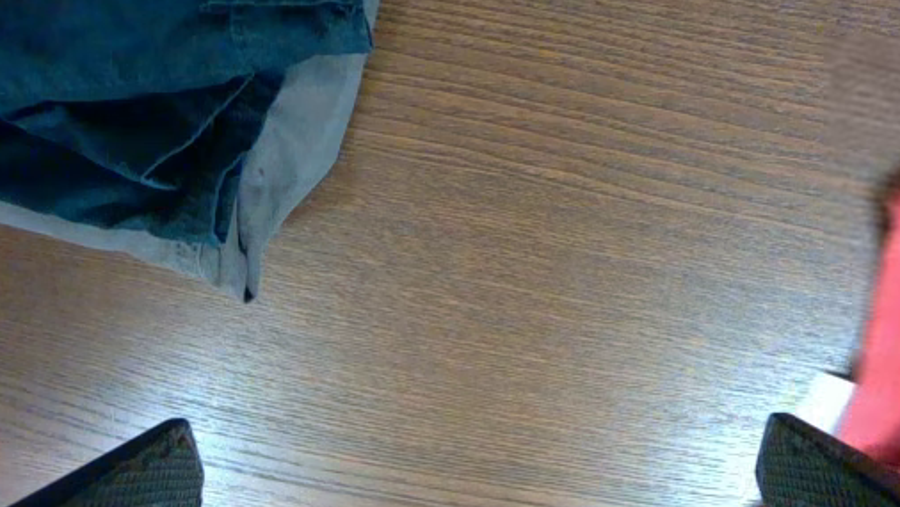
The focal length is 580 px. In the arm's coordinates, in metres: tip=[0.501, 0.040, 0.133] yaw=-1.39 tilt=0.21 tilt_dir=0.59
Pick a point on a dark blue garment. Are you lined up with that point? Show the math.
Dark blue garment: pixel (112, 34)
Where the gripper would land: (512, 237)
Error right in the image ≈ -0.118 m
Error up in the image ≈ 0.071 m
Image right, in the arm's axes = (cos(yaw), sin(yaw)) = (cos(-1.39), sin(-1.39)) = (0.180, -0.984)
Image up, in the arm's axes = (-sin(yaw), cos(yaw)) = (0.984, 0.180)
Move = error right · image right + error up · image up = -0.118 · (0.180, -0.984) + 0.071 · (0.984, 0.180) = (0.049, 0.129) m
New position = tip + move = (0.501, 0.040) + (0.049, 0.129) = (0.550, 0.169) m
Length of the move = √(0.049² + 0.129²) = 0.138 m
Lined up (within 0.02 m)? 0.138 ≥ 0.02, so no
